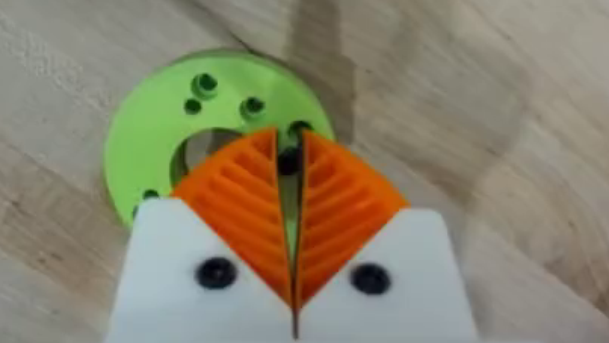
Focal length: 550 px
the spot at pixel [163, 130] depth (meters): 0.201
nearest to cam (the spot at pixel [62, 100]|the spot at pixel [559, 283]): spot at pixel [62, 100]
nearer the camera, the spot at pixel [398, 151] or the spot at pixel [597, 328]: spot at pixel [398, 151]
the spot at pixel [602, 124] to the spot at pixel [559, 283] straight line (meters): 0.074
deeper of the spot at pixel [244, 219] and the spot at pixel [602, 124]: spot at pixel [602, 124]
the spot at pixel [398, 151] / the spot at pixel [163, 130] distance (meters): 0.095
